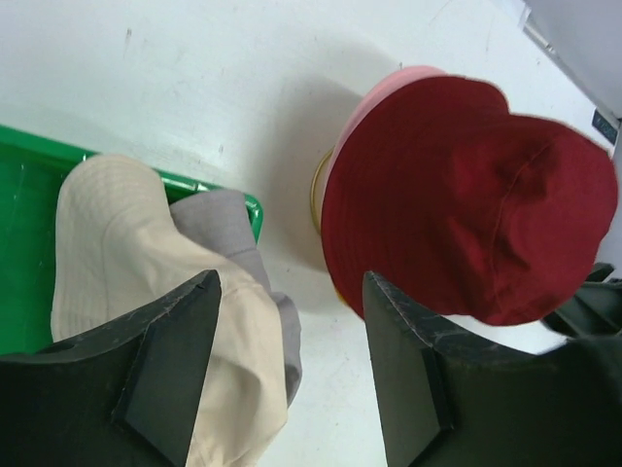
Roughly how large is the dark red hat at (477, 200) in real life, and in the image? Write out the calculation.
True size ≈ 20.3 cm
Edges: (326, 190), (614, 210)
Size in the image = sqrt((614 - 326)^2 + (210 - 190)^2) = 289 px
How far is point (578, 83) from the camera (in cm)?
69.7
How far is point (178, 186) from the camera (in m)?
0.300
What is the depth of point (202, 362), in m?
0.128
